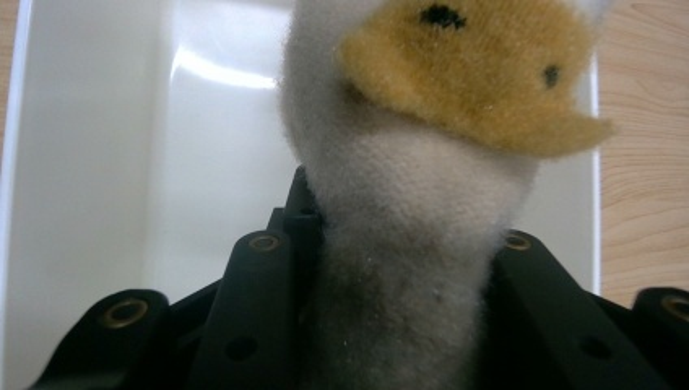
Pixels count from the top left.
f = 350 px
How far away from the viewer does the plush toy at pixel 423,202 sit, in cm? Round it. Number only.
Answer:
6
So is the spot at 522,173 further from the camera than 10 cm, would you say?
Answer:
No
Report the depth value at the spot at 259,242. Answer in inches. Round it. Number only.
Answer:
3
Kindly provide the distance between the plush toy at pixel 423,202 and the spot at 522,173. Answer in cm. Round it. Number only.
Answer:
2
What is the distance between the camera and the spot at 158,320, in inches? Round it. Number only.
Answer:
2
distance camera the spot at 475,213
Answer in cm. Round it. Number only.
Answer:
6
